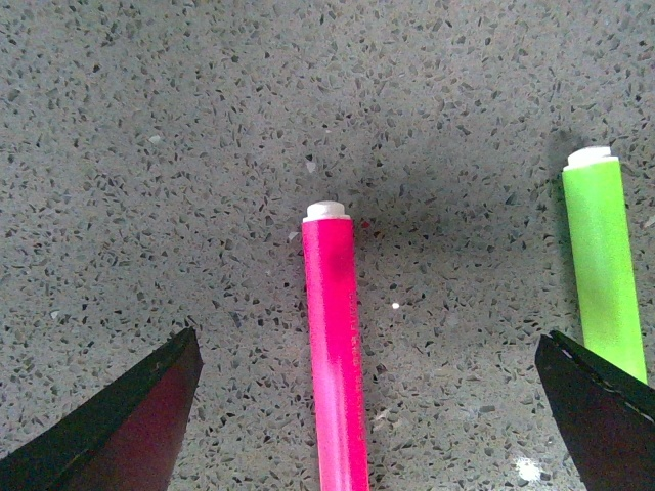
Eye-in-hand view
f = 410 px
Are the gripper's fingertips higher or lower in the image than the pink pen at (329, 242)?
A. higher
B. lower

B

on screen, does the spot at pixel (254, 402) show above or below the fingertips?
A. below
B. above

A

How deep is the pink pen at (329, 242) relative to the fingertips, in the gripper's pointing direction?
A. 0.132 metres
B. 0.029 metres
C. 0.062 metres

B

